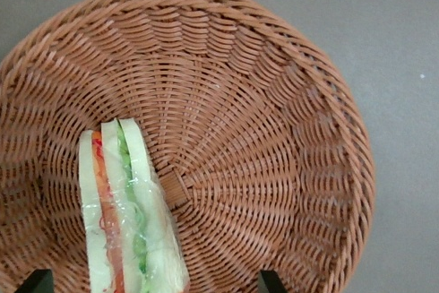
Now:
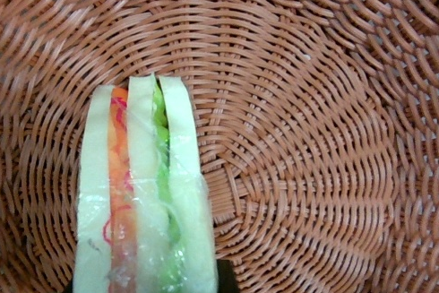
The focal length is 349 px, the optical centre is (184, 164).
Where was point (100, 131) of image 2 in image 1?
[88, 163]
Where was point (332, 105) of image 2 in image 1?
[240, 117]
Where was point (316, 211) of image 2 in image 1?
[241, 189]
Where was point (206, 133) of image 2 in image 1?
[158, 149]
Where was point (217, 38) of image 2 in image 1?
[154, 85]
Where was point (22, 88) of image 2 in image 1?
[36, 139]
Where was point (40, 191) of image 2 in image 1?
[60, 203]
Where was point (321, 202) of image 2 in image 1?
[243, 183]
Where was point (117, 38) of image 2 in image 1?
[89, 96]
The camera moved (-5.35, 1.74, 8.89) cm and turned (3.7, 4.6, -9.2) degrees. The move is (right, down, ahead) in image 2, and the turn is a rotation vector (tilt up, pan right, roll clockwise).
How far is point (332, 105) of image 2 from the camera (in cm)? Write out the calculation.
In image 1: (240, 117)
Lens distortion: small
With the camera's turn undone = (240, 117) rotated by (-3.7, -4.6, 9.2) degrees = (216, 147)
Disparity in x = 216 − 332 = -116 px
Pixels from centre = 216 − 184 = 32 px
Depth = (focal length × move right − pixels from centre × move ahead) ÷ disparity = (349 × (-5.35) − 32 × 8.89) ÷ (-116) = (-1867.15 − 284.48) ÷ (-116) = -2151.63 ÷ (-116) = 18.5 cm
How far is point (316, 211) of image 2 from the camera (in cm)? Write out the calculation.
In image 1: (241, 189)
Lens distortion: small
With the camera's turn undone = (241, 189) rotated by (-3.7, -4.6, 9.2) degrees = (206, 218)
Disparity in x = 206 − 316 = -110 px
Pixels from centre = 206 − 184 = 22 px
Depth = (focal length × move right − pixels from centre × move ahead) ÷ disparity = (349 × (-5.35) − 22 × 8.89) ÷ (-110) = (-1867.15 − 195.58) ÷ (-110) = -2062.73 ÷ (-110) = 18.8 cm
